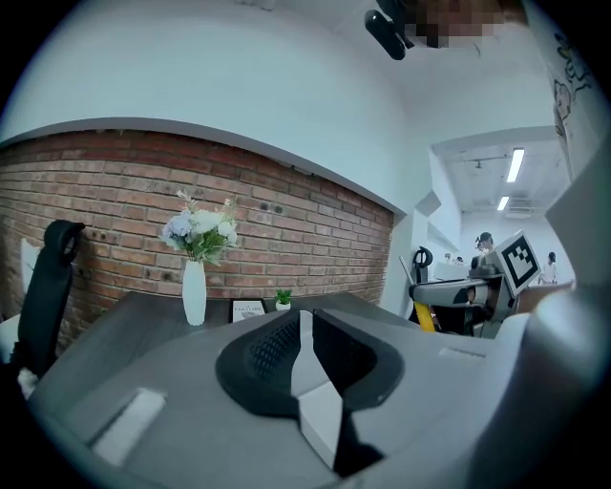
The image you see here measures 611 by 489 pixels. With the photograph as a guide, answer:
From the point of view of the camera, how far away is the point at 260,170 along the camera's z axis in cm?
60.2

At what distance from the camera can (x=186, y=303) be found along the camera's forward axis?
342mm

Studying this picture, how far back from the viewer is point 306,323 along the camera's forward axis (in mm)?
389

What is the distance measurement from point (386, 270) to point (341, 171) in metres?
0.984

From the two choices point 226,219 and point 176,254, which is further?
point 176,254

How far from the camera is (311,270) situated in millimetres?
793

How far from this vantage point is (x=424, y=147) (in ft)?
3.030

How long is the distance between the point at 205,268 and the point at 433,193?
1624 millimetres

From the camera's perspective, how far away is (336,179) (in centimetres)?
72.0

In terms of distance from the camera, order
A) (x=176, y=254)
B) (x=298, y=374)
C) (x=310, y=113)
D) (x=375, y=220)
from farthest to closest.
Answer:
(x=375, y=220) > (x=310, y=113) > (x=176, y=254) > (x=298, y=374)

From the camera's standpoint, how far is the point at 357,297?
85.2 centimetres

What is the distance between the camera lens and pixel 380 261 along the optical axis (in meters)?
1.140

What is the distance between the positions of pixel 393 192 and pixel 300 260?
839 mm

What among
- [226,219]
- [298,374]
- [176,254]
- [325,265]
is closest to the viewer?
[298,374]

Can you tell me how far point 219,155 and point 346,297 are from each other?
39.24 inches

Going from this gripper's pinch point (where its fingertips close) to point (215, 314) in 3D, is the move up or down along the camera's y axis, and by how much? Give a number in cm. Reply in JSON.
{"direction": "down", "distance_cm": 20.7}

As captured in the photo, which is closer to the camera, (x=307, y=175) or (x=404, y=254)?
(x=307, y=175)

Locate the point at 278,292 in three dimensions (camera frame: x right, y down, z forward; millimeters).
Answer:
(-121, 213, 593)

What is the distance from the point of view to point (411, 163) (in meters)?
1.032

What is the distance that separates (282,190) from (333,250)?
45.5cm

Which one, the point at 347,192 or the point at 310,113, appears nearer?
the point at 310,113

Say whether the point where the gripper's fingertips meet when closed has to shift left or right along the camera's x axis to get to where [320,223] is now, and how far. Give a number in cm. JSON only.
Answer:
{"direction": "right", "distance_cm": 6.9}

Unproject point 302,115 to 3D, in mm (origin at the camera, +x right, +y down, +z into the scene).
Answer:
(-20, -587, 530)

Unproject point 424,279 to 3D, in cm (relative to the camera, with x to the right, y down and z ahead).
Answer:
(91.1, 28.0, 91.6)

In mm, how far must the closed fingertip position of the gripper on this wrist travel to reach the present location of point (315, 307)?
613

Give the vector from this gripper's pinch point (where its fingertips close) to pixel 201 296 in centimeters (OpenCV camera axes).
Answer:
(-33.2, 11.2, 26.4)

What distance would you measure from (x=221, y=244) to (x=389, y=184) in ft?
3.478
